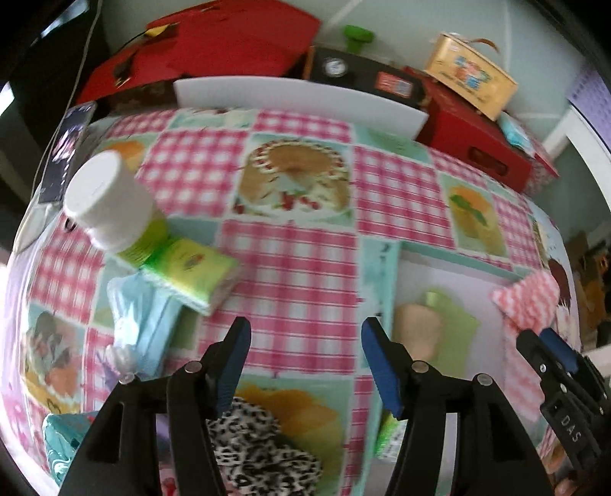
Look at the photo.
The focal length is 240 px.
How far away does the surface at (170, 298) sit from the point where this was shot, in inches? 6.0 inches.
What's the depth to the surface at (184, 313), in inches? 6.5 inches.
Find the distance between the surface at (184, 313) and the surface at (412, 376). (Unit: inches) 6.4 inches.
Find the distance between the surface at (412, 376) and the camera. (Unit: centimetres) 7.0 centimetres.
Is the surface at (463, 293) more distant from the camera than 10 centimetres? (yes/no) Yes.
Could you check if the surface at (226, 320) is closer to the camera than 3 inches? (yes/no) No.
